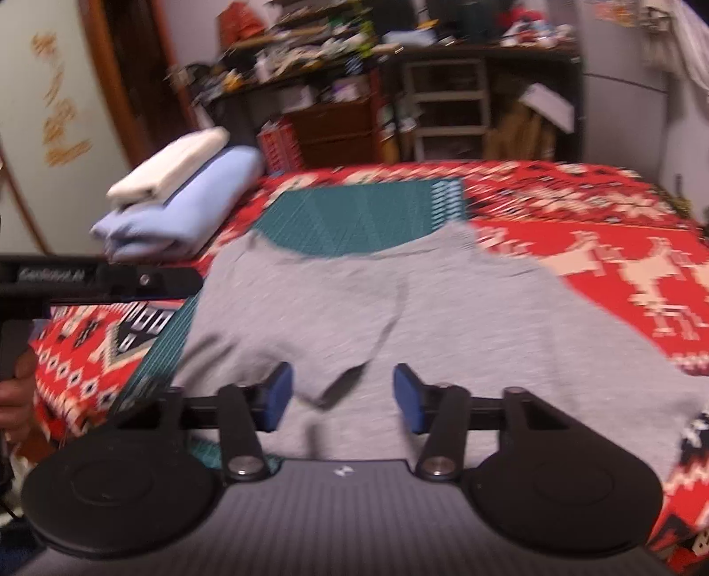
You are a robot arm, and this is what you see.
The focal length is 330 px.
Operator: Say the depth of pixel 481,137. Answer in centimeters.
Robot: 166.0 centimeters
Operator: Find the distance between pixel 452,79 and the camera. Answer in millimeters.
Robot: 1504 millimeters
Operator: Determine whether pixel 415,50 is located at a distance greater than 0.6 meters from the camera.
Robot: yes
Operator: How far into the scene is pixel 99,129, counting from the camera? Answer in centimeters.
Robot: 119.0 centimeters
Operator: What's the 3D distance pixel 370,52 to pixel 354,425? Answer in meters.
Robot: 1.753 meters
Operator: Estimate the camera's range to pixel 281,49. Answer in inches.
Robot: 62.3 inches
